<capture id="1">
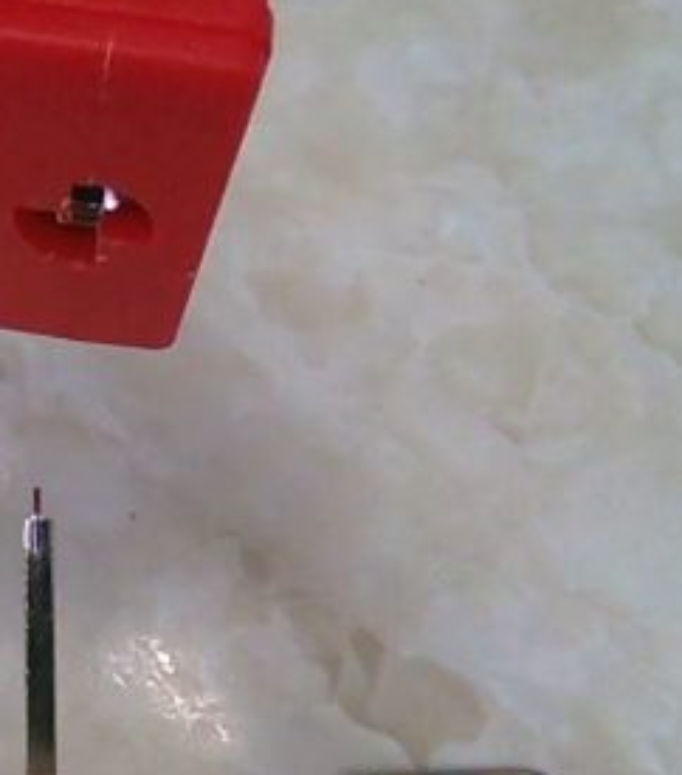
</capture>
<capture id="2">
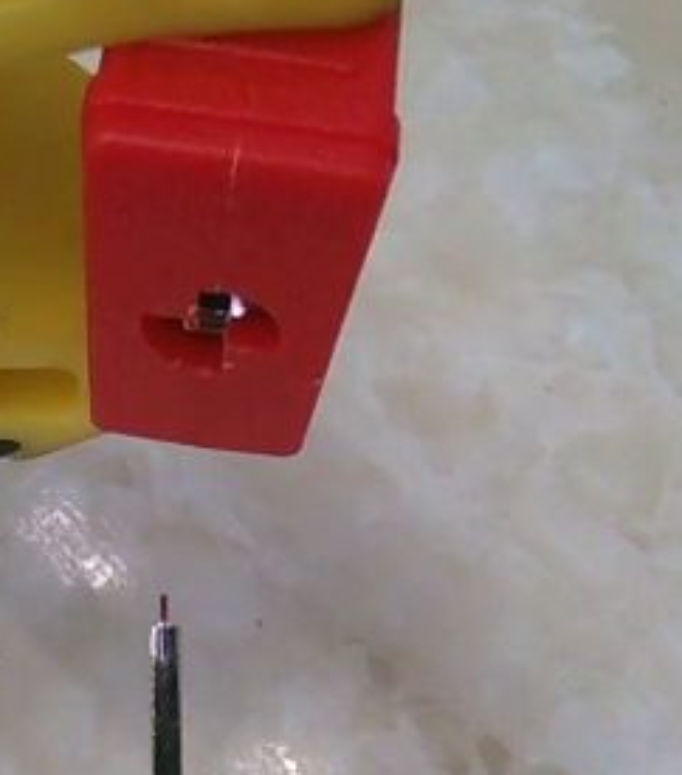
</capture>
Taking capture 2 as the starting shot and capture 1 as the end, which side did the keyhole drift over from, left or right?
right
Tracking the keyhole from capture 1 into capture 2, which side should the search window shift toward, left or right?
right
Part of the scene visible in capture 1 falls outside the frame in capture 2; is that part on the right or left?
right
